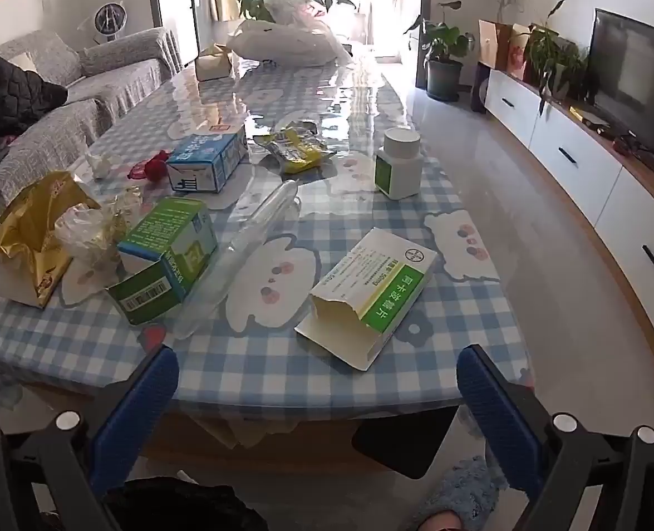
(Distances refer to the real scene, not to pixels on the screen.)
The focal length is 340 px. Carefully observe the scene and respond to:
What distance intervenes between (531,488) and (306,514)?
621mm

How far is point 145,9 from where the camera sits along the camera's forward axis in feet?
5.306

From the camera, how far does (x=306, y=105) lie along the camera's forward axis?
0.580 m

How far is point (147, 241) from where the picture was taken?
9.59 inches

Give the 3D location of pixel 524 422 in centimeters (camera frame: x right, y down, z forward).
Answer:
(4.8, 3.9, 6.7)

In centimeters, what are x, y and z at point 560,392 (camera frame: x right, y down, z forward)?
(57.0, 31.4, 65.3)

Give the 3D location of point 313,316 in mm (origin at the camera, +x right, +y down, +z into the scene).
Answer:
(-10, 37, 251)

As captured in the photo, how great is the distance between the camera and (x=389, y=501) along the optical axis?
1.725 feet

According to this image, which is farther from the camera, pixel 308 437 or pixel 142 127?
pixel 142 127

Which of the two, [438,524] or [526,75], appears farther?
[526,75]

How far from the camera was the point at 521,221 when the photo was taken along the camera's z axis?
43.62 inches

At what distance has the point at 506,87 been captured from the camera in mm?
1439

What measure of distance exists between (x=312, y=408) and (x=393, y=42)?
3.413 m

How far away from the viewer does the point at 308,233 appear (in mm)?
324

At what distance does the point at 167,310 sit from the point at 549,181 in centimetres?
154.3

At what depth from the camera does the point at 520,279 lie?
91.4 centimetres

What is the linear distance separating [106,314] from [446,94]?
7.444 feet

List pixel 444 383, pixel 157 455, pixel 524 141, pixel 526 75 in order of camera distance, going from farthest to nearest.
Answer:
pixel 524 141
pixel 526 75
pixel 157 455
pixel 444 383

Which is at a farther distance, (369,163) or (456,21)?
(456,21)

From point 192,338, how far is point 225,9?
3.798 metres

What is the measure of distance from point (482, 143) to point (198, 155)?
5.249 ft

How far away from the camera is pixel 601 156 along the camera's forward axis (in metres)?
0.861

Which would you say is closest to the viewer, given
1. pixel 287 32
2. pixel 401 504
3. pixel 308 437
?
pixel 308 437
